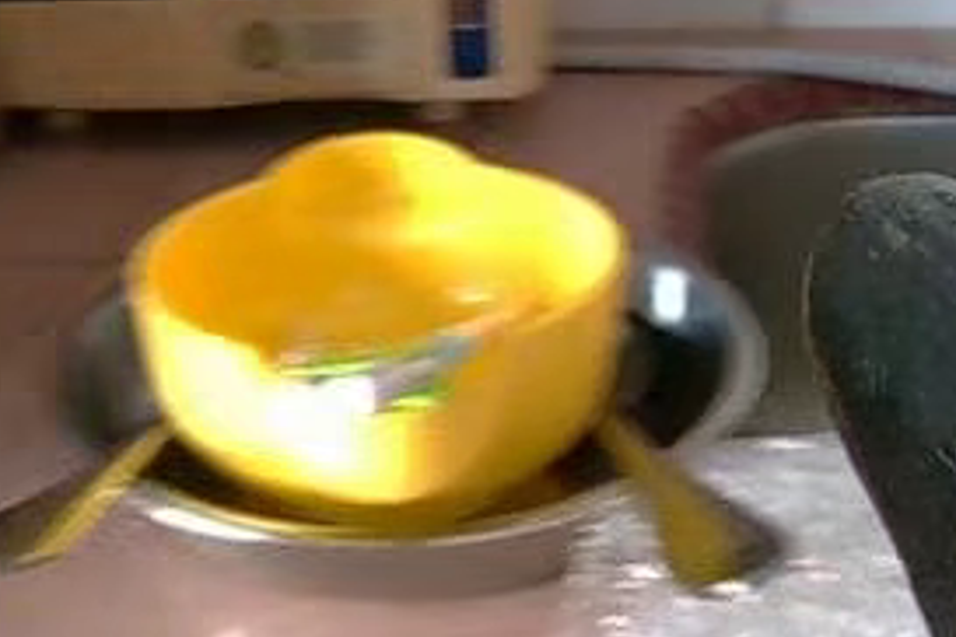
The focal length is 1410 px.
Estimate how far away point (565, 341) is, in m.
0.291
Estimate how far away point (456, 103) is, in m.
0.561
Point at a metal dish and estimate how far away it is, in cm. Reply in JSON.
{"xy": [688, 379], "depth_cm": 32.1}
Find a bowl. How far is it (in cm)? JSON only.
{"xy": [376, 257], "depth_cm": 37.3}
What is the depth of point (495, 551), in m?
0.272
